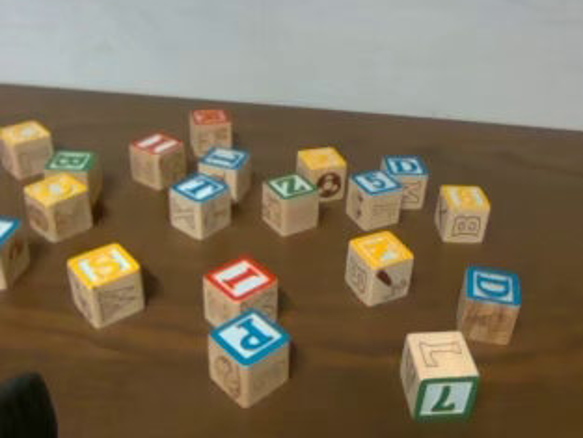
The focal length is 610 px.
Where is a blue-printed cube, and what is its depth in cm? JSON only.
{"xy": [492, 291], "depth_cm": 34.3}
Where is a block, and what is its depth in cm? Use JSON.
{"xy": [248, 340], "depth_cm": 29.2}
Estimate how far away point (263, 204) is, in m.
0.430
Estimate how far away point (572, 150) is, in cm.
60.2
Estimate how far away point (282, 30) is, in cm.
58.3
